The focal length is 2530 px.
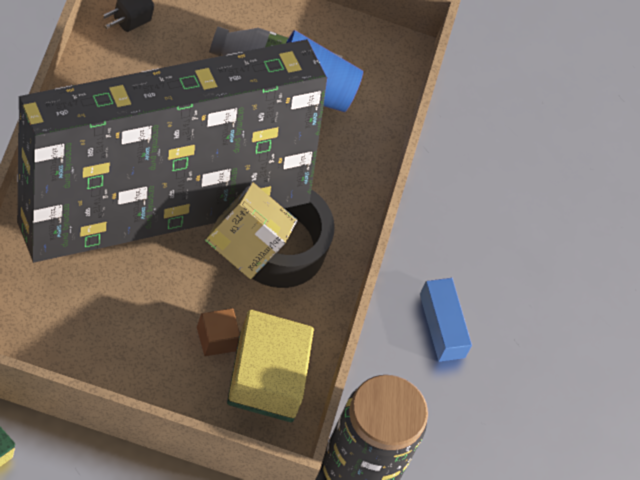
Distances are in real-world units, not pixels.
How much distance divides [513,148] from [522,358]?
10.17 inches

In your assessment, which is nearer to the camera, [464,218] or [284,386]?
[284,386]

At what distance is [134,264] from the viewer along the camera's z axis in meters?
2.617

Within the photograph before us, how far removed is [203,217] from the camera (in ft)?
8.465

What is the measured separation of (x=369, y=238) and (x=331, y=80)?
0.173m

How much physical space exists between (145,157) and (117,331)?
203 millimetres

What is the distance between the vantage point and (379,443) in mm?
2423

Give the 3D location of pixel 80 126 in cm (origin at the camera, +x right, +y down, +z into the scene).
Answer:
(-22.8, -10.8, 241.0)

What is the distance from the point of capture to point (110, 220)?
2.530 m

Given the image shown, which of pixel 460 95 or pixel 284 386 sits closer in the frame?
pixel 284 386

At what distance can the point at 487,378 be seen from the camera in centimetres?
263.5

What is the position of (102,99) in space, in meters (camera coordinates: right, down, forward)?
(-0.210, -0.135, 2.436)

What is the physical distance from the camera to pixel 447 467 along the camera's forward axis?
257.6 cm

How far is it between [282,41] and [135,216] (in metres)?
0.300

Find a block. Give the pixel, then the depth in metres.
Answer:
[218, 332], 2.559 metres

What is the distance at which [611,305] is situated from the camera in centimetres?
270.7

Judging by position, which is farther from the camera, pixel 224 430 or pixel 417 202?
pixel 417 202

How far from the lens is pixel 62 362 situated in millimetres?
2547
